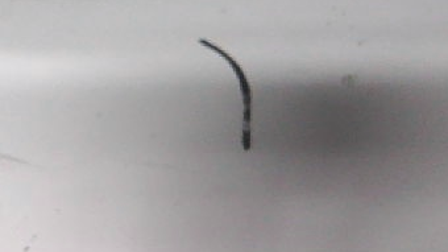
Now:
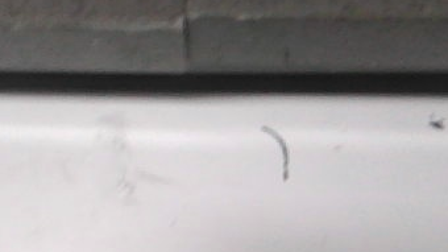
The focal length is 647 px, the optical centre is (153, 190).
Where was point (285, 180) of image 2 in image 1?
[245, 150]
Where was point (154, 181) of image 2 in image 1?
out of view
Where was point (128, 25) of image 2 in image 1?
out of view
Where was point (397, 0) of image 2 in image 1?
out of view
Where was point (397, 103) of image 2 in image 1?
out of view
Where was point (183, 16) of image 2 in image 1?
out of view
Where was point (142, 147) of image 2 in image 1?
out of view
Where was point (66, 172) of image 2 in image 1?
out of view
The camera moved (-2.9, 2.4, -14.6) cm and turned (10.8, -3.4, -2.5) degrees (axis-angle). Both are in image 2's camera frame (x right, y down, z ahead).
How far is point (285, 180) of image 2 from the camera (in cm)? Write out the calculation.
Same point in image 1: (245, 150)
Lens distortion: small
Corrected for the turn = (245, 150) rotated by (-10.8, 3.4, 2.5) degrees = (284, 278)
Shift in y = 278 − 180 = 98 px
Pixels from centre = 278 − 190 = 88 px
Depth = (focal length × move down − pixels from centre × move ahead) ÷ shift = (647 × 2.4 − 88 × (-14.6)) ÷ 98 = (1552.8 − (-1284.8)) ÷ 98 = 2837.6 ÷ 98 = 29.0 cm
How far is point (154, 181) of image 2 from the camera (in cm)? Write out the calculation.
Same point in image 1: out of view, so can't triangulate
Depth ≈ 29.5 cm
